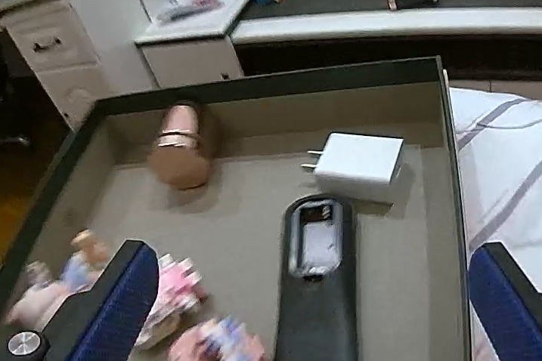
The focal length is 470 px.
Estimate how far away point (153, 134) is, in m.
0.37
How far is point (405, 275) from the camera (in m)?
0.25
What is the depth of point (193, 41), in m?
1.19
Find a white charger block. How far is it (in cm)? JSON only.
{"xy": [359, 166], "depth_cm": 28.6}
